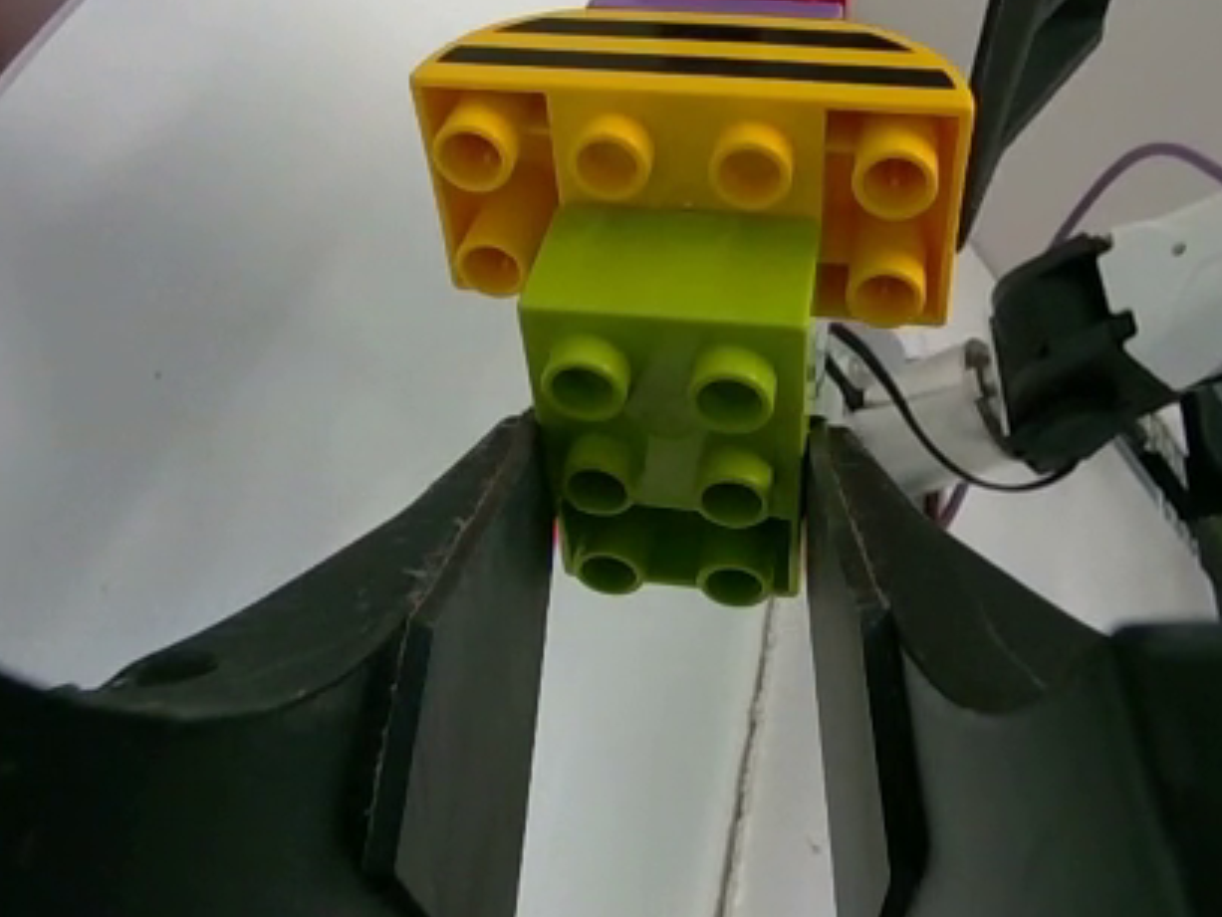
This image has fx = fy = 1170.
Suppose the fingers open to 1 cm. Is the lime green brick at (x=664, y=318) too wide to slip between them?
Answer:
yes
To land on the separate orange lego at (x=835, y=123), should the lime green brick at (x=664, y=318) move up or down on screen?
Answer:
up
